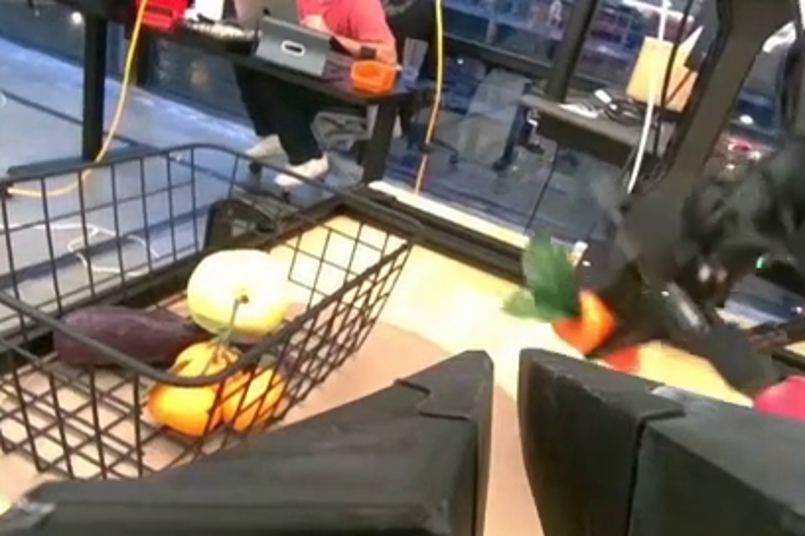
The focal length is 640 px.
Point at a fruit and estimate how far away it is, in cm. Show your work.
Position in the image: (235, 288)
Opposite edges: (188, 294), (289, 294)
Size in the image = 289 − 188 = 101 px
Physical size ≈ 8.1 cm
Distance = focal length × physical size / size in the image = 640 × 8.1 / 101 = 51.3 cm
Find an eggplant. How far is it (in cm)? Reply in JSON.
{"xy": [148, 334], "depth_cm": 47.1}
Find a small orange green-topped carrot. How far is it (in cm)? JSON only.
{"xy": [579, 304], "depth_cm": 49.4}
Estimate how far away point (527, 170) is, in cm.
344.4
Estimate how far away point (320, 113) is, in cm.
294.6
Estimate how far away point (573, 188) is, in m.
3.309
